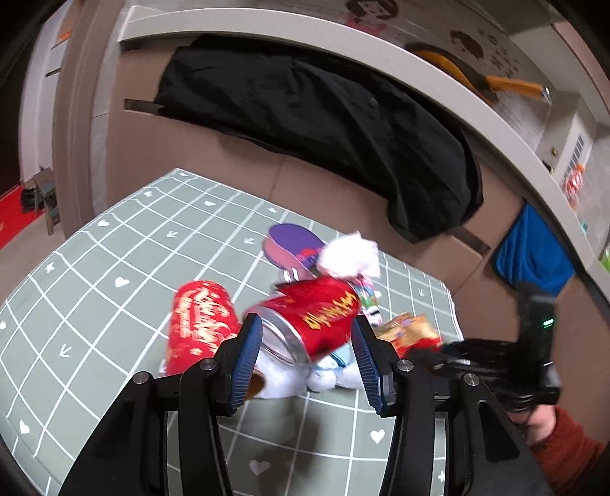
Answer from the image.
What distance is the can @ column 313, row 320 from the camera at? Approximately 6.3 inches.
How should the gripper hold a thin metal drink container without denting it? Grip gently around the middle.
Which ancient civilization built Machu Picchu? The Inca.
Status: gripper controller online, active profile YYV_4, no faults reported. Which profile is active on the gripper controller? YYV_4
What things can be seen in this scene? Red cans, snack packet, purple item, patterned tablecloth, black cloth, blue cloth, gripper, someone's hand.
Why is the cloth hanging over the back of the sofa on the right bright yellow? It isn't yellow; it's blue.
